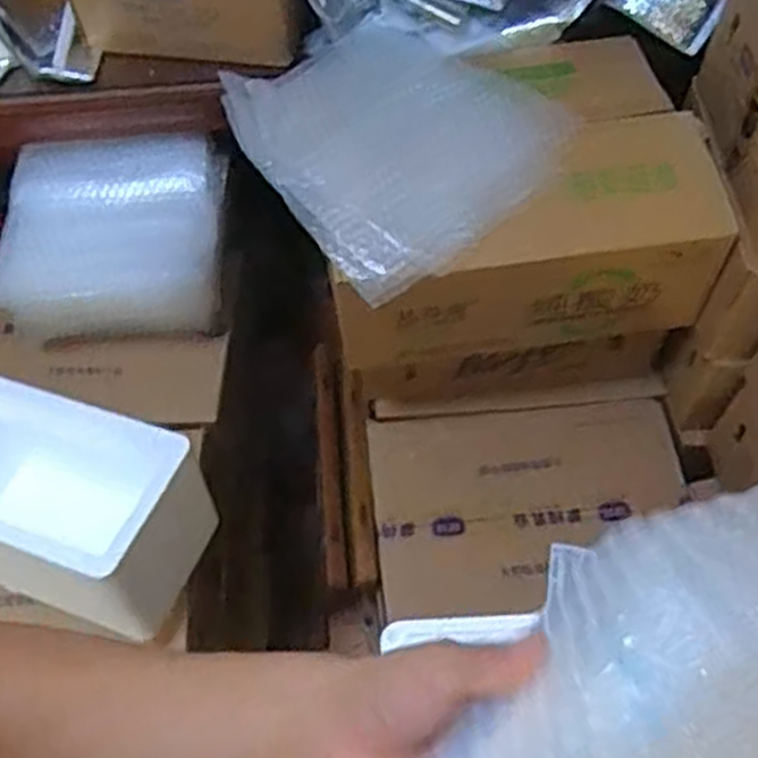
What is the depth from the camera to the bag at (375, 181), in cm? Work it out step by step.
Opposite edges: (223, 75), (399, 295)
Physical size across the line of sight ≈ 29.4 cm
Size in the image = √((399 − 223)² + (295 − 75)²) = 282 px
Focal length ≈ 850 px
Distance from the camera = focal length × physical size ÷ size in the image = 850 × 29.4 ÷ 282 = 88.6 cm
